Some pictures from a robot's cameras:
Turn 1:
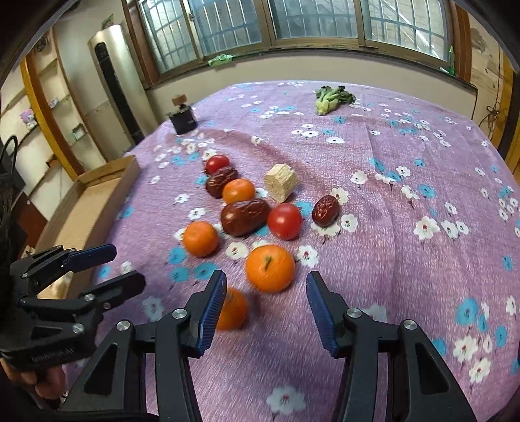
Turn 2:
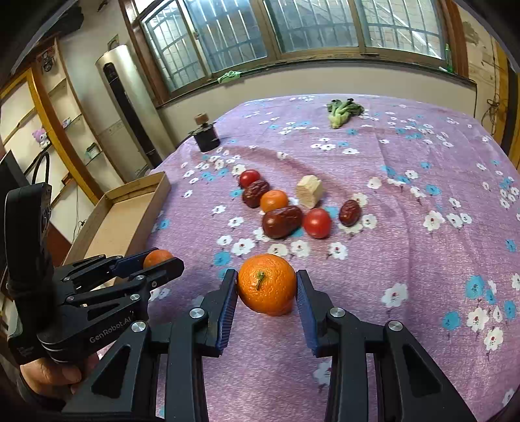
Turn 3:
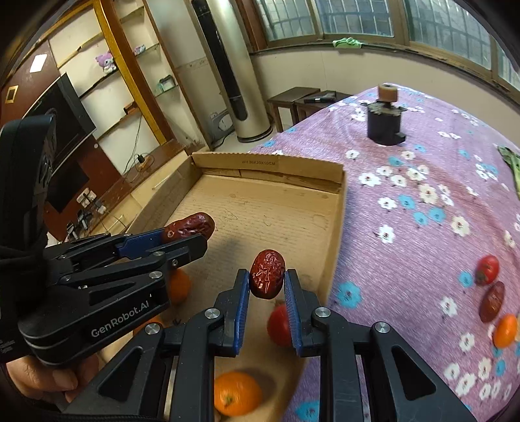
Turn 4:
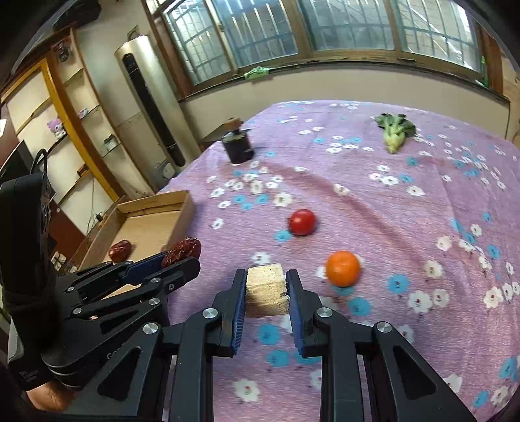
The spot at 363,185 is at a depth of 26cm.
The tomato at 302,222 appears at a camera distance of 22cm.
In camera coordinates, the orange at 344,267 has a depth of 17cm.
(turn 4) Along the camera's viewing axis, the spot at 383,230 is 19cm out.
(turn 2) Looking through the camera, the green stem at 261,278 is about 11cm away.
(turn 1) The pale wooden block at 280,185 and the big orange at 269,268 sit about 9cm from each other.
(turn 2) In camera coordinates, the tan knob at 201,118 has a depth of 41cm.
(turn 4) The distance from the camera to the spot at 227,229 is 28cm.
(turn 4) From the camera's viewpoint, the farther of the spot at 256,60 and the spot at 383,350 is the spot at 256,60.
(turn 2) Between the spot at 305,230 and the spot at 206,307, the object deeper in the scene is the spot at 305,230.
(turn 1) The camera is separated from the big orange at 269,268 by 13cm.
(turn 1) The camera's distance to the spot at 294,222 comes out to 16cm.
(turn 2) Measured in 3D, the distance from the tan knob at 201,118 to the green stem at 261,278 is 44cm.
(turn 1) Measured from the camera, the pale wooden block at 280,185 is 19cm away.
